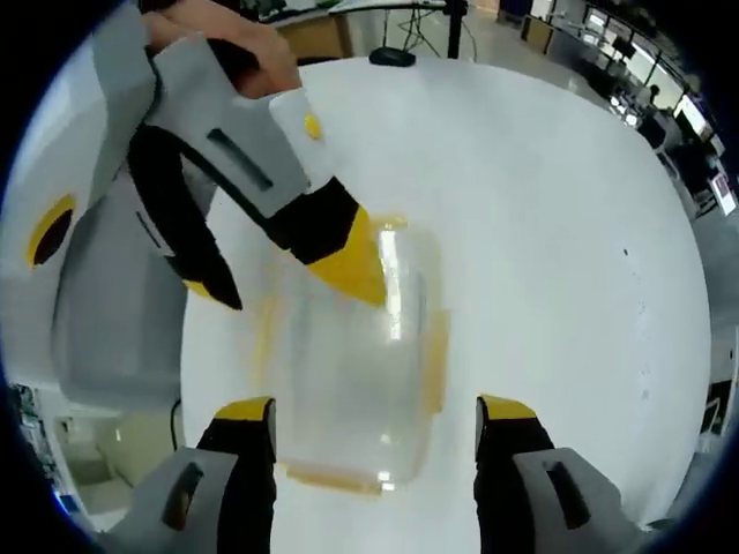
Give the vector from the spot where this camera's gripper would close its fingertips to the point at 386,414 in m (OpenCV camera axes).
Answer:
(0.000, 0.057, 0.060)

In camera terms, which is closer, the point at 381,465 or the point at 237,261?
the point at 381,465

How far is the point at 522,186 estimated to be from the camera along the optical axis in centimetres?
24.4

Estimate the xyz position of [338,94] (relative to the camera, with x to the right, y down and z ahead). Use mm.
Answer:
(-59, -322, 320)

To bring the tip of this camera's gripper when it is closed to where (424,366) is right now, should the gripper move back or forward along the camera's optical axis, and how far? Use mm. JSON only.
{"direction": "forward", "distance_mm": 70}

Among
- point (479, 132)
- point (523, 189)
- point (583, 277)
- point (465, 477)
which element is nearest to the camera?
point (465, 477)

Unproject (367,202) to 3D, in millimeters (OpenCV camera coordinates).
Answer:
(-6, -85, 245)

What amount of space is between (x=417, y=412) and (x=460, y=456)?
6.3 cm

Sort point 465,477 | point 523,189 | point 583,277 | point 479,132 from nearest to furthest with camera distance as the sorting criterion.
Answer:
point 465,477
point 583,277
point 523,189
point 479,132

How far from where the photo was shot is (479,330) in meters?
0.202

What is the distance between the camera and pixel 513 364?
0.625 ft

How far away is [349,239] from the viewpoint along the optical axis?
7.5 centimetres

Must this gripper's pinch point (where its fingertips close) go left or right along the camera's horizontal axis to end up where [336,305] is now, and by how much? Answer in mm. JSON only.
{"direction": "left", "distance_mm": 44}

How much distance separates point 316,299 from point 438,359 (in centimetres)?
12.1

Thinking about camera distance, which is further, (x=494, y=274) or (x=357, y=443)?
(x=494, y=274)

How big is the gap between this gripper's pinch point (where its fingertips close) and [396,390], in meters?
0.075

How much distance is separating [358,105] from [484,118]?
19.5 cm

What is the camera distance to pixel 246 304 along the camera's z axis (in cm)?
22.3

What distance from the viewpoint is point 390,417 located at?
0.187 m

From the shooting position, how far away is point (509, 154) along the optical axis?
0.260 meters

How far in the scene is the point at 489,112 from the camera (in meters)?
0.289

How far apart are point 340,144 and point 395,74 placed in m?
0.241

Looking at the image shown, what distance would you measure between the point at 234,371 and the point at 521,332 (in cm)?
28.1

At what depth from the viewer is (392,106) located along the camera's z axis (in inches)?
11.70

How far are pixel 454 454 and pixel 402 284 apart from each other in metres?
0.166

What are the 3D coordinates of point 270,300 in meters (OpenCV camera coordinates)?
(-0.100, 0.016, 0.223)
